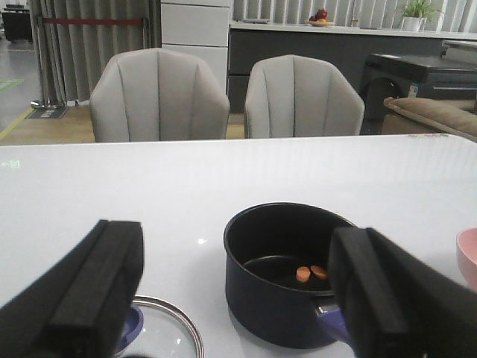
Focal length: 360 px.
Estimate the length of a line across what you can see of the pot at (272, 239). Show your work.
Actual span ≈ 17.1 cm
Edge pixels: (270, 342), (293, 202)
Span in pixels = √((293 - 270)² + (342 - 202)²) = 142 px
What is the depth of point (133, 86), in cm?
131.0
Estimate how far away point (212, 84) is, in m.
1.330
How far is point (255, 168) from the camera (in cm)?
81.4
